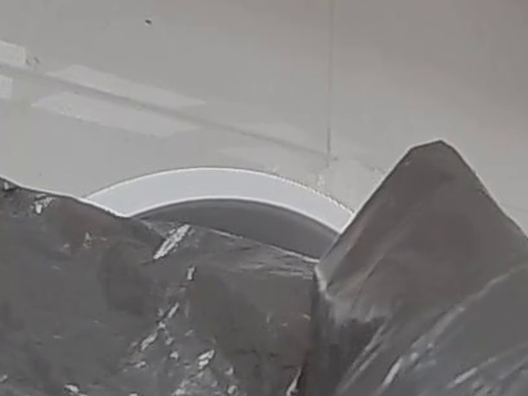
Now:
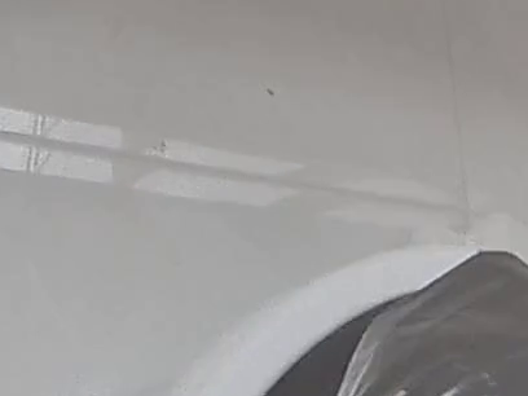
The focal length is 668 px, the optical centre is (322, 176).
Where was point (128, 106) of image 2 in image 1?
[12, 23]
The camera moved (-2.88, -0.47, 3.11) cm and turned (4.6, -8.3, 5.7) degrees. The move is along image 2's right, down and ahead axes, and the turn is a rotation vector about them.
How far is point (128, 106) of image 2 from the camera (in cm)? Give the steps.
Same point in image 1: (12, 23)
Lens distortion: too large to triangulate
Depth by eye: about 42.9 cm
